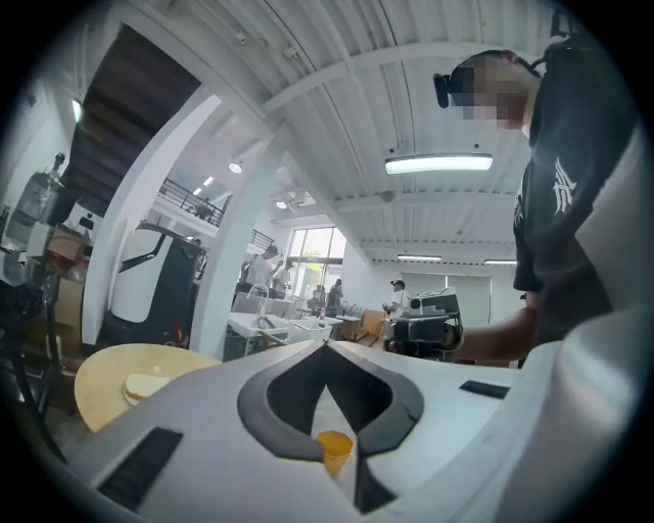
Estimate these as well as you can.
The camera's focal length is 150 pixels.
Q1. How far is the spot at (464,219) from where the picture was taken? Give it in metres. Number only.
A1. 2.517

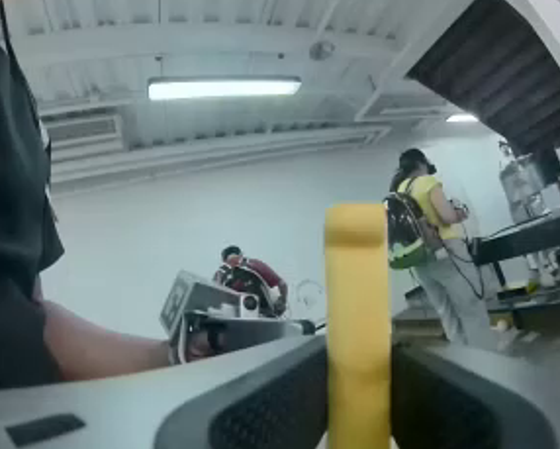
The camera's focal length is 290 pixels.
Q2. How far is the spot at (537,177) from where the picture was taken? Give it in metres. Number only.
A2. 2.167

